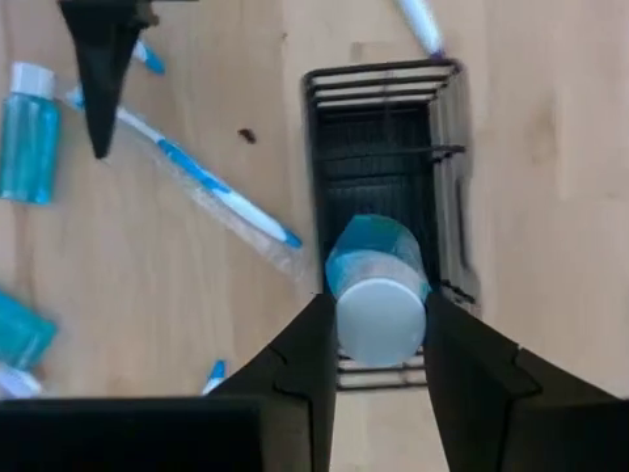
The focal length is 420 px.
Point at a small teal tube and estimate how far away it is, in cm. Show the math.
Location: (26, 165)
Edges: (22, 202), (37, 65)
Size in pixels = √((37 − 22)² + (202 − 65)²) = 138 px
True size ≈ 9.0 cm
Depth = focal length × true size / size in pixels = 420 × 9.0 / 138 = 27.4 cm
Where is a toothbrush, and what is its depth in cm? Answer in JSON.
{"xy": [253, 215], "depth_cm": 28.7}
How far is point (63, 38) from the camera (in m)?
0.289
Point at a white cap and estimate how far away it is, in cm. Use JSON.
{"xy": [33, 78], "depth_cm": 27.3}
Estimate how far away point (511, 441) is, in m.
0.059
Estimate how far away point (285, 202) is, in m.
0.296
